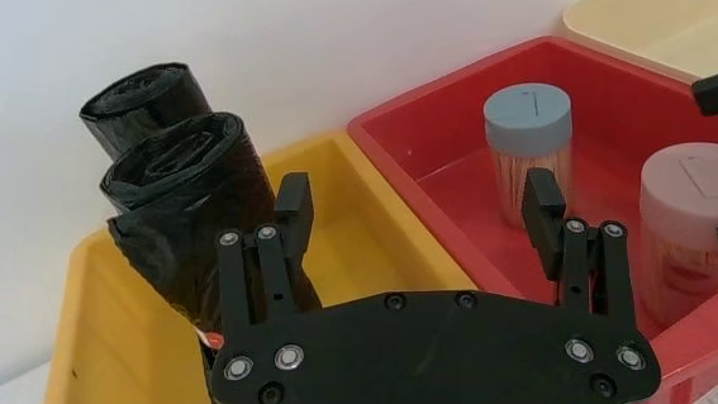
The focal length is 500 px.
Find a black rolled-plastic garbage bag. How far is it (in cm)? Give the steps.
Pixel: (147, 101)
Edges: (92, 132), (195, 80)
Span in pixels = sqrt((195 - 92)^2 + (132 - 80)^2) = 115 px
Physical span ≈ 4.9 cm
Depth = focal length * physical span / span in pixels = 500 * 4.9 / 115 = 21.3 cm
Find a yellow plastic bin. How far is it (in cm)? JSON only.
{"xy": [124, 383], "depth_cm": 27.2}
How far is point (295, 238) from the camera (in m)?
0.149
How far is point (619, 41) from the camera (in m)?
0.459
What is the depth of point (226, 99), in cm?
32.1
